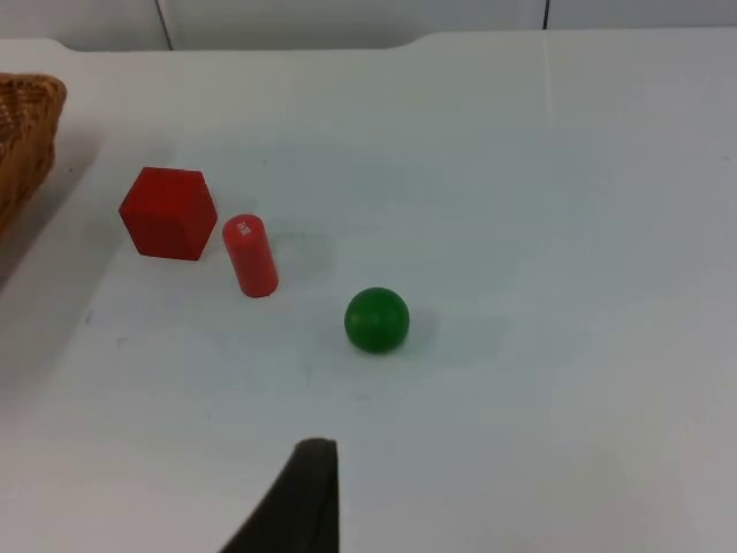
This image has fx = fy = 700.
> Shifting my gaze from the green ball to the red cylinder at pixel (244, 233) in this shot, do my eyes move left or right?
left
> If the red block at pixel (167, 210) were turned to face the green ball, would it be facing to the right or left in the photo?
right
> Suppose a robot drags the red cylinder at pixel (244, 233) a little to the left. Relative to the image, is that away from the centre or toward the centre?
away from the centre
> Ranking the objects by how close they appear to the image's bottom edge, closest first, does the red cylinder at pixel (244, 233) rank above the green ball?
no
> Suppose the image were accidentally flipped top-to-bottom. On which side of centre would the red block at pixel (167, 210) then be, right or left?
left
